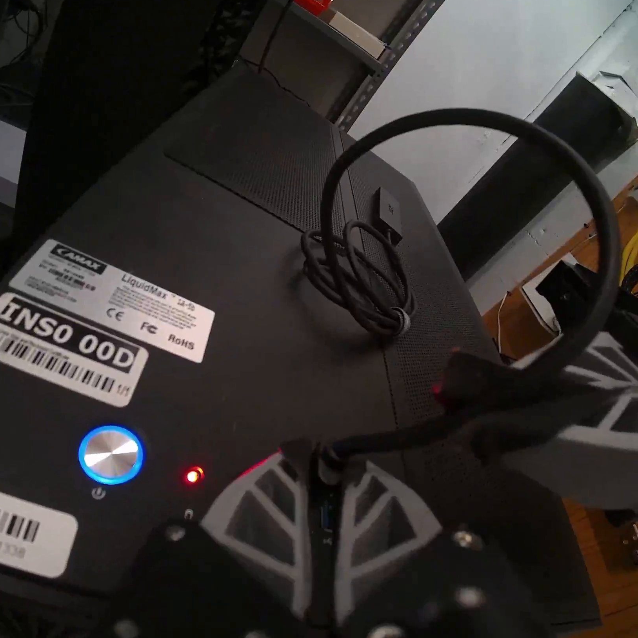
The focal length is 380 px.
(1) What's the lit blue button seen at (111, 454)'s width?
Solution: 0.018 m
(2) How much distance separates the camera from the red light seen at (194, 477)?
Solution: 0.113 m
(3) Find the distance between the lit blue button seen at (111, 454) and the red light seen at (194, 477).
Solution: 0.025 m
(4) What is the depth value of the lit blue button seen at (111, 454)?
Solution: 0.102 m
